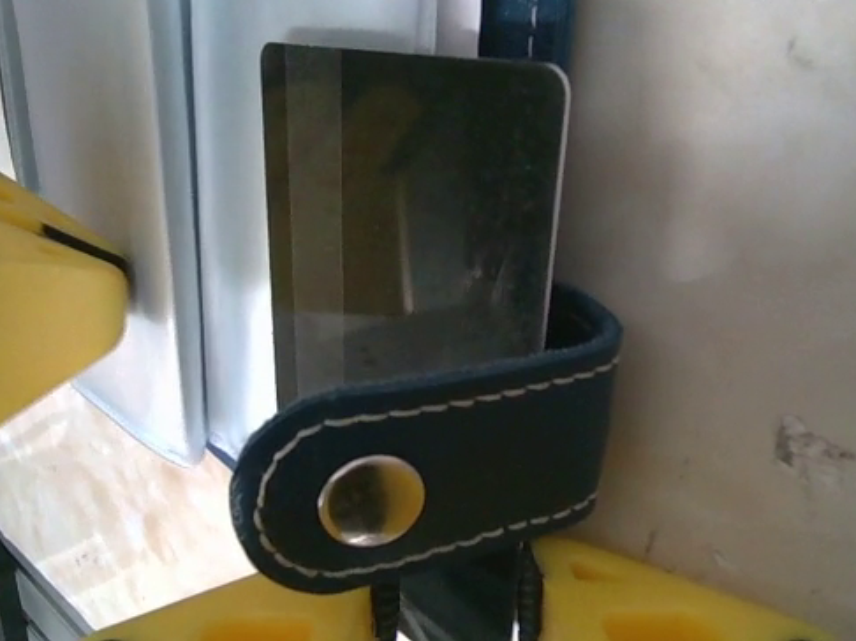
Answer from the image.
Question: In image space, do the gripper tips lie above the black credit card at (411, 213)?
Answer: no

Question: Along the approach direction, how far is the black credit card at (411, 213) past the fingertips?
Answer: 1 centimeter

